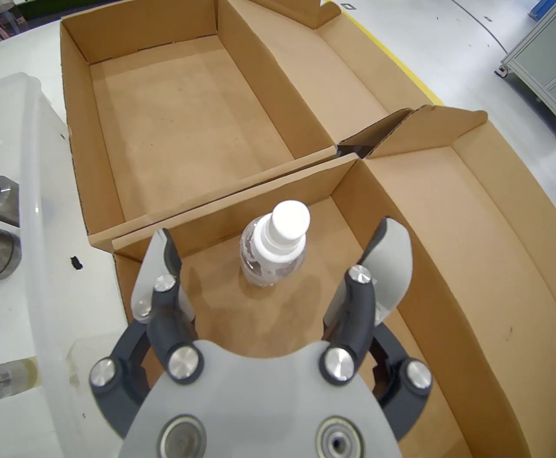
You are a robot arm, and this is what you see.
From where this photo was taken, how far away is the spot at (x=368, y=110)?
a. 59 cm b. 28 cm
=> b.
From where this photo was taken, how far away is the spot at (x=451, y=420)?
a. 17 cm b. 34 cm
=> a.
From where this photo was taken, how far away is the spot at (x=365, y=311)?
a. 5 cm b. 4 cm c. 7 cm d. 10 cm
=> c.
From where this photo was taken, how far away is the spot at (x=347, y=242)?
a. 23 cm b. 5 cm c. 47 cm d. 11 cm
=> a.
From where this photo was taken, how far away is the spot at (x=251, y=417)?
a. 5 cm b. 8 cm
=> a.
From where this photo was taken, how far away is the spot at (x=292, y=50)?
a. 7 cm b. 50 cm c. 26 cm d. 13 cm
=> c.
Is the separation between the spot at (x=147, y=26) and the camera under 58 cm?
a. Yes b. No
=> a.
